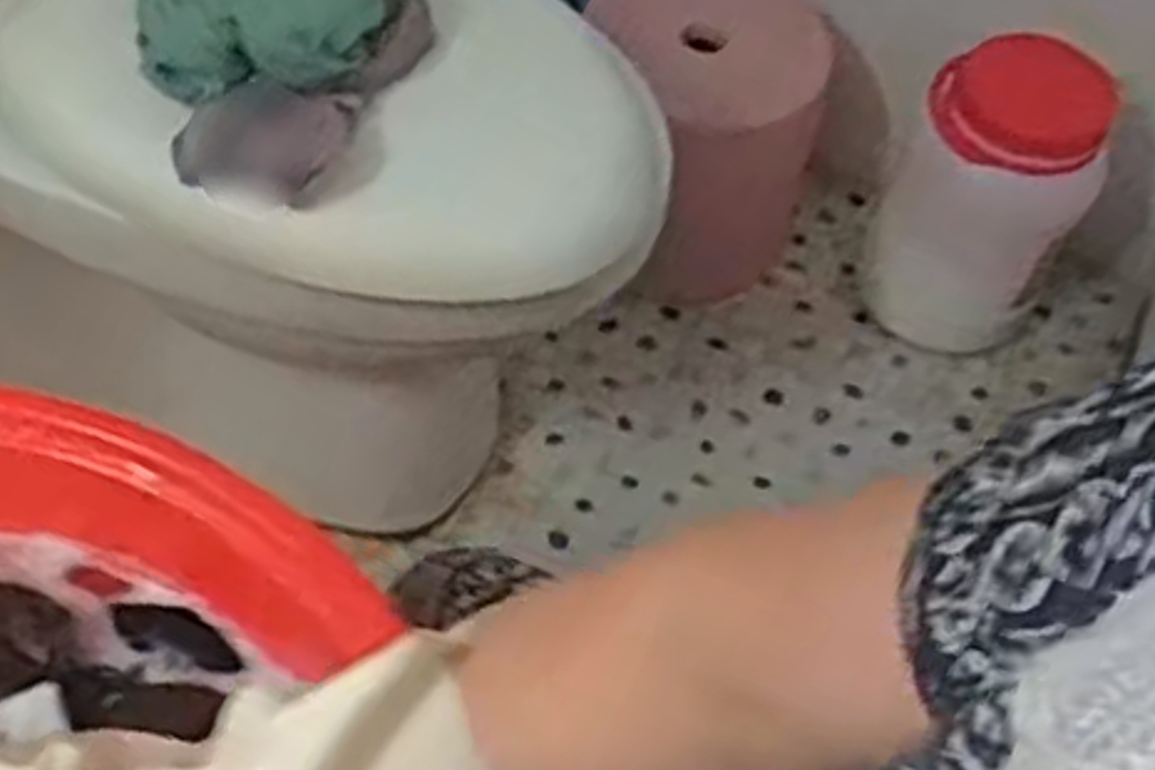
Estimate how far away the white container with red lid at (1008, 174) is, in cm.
137.8
